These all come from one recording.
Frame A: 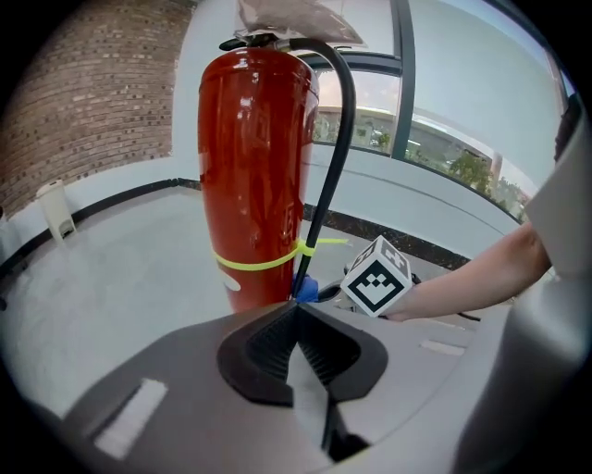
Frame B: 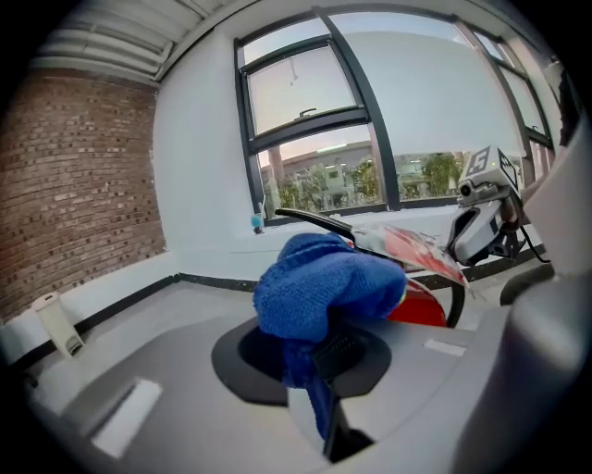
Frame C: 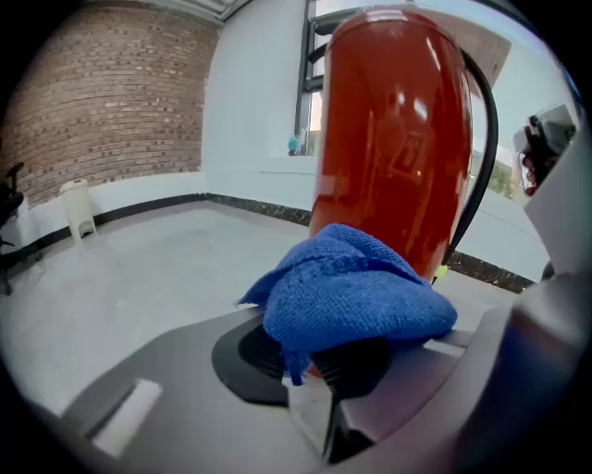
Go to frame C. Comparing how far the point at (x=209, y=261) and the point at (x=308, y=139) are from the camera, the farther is the point at (x=308, y=139).
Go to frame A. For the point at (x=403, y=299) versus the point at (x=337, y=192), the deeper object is the point at (x=337, y=192).
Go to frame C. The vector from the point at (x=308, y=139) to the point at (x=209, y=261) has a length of 1103mm.
